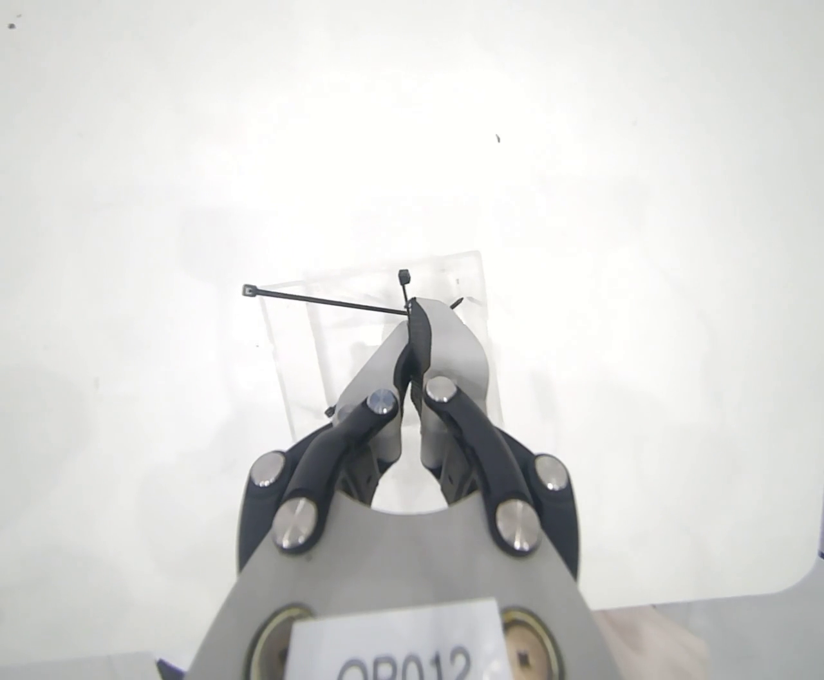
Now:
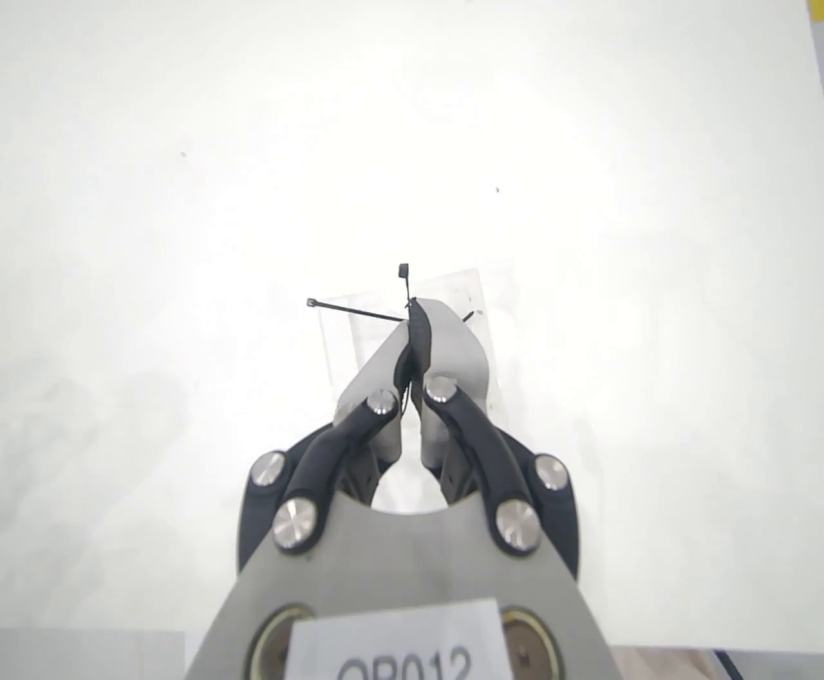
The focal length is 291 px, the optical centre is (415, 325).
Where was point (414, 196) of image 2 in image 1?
[390, 137]
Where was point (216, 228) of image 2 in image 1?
[93, 161]
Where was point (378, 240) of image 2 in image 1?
[341, 197]
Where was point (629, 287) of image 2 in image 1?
[634, 273]
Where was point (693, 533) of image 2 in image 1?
[654, 513]
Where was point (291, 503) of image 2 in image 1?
on the gripper
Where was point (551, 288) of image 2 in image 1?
[551, 271]
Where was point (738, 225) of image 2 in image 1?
[754, 208]
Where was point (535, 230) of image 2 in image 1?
[540, 197]
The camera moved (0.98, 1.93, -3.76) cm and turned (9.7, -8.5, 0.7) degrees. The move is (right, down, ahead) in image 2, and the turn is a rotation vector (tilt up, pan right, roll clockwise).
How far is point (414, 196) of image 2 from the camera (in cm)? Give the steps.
Match in image 1: (390, 137)
Lens distortion: small
Corrected for the turn = (390, 137) rotated by (-9.7, 8.5, -0.7) degrees = (432, 201)
Parallax in x = 432 − 414 = 18 px
Pixels from centre = 432 − 415 = 17 px
Depth = (focal length × move right − pixels from centre × move ahead) / parallax = (291 × 0.98 − 17 × (-3.76)) / 18 = (285.18 − (-63.92)) / 18 = 349.1 / 18 = 19.4 cm
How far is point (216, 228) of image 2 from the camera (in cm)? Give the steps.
Match in image 1: (93, 161)
Lens distortion: too large to triangulate
Depth ≈ 22.0 cm
